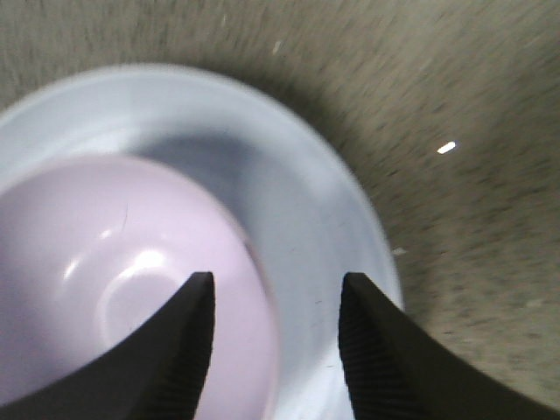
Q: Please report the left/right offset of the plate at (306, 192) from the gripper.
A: It comes to 12 mm right.
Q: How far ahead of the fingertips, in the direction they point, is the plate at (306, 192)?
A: The plate at (306, 192): 77 mm.
